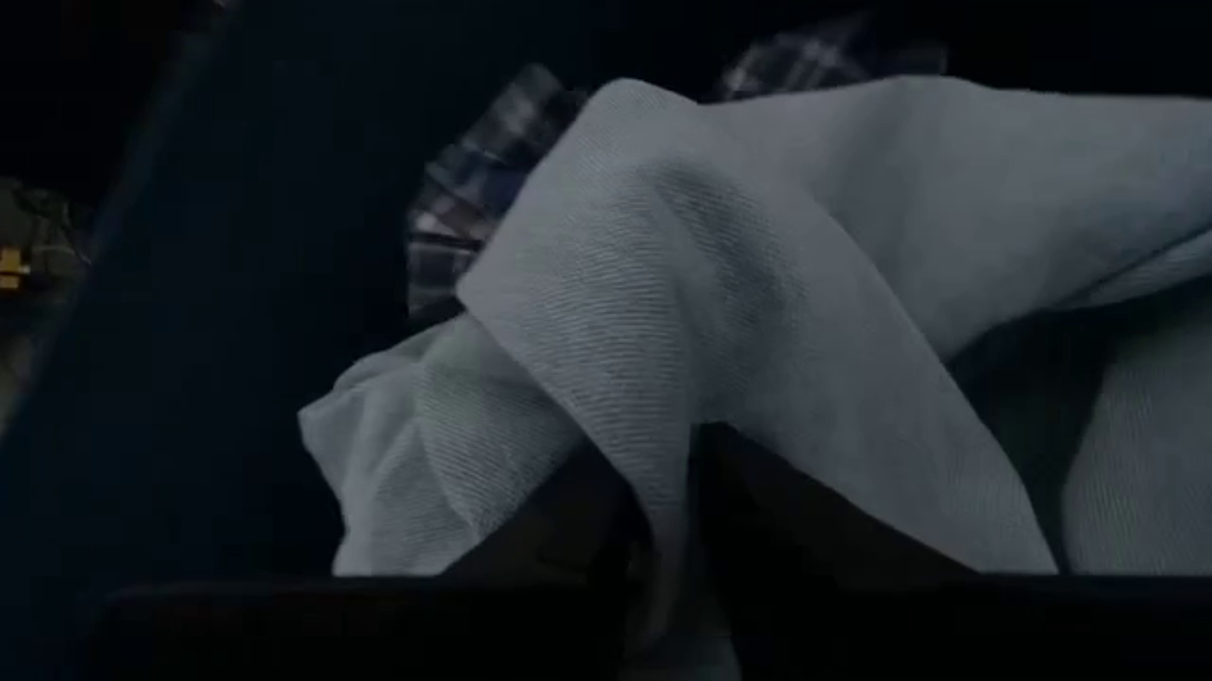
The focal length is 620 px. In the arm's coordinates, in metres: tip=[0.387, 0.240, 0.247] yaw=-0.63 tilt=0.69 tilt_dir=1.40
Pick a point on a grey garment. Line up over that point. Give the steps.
Grey garment: pixel (754, 256)
Spot straight below the gripper: (667, 453)
Offset right in the picture ≈ 0.019 m
Offset up in the picture ≈ 0.029 m
Picture right, in the arm's axes = (cos(yaw), sin(yaw)) = (cos(-0.63), sin(-0.63)) = (0.808, -0.589)
Picture up, in the arm's axes = (-sin(yaw), cos(yaw)) = (0.589, 0.808)
Move = offset right · picture right + offset up · picture up = 0.019 · (0.808, -0.589) + 0.029 · (0.589, 0.808) = (0.032, 0.012) m
Target = tip + move = (0.387, 0.240) + (0.032, 0.012) = (0.419, 0.252) m
Length of the move = √(0.032² + 0.012²) = 0.034 m
Lined up to begin with (within 0.02 m)? 0.034 ≥ 0.02, so no
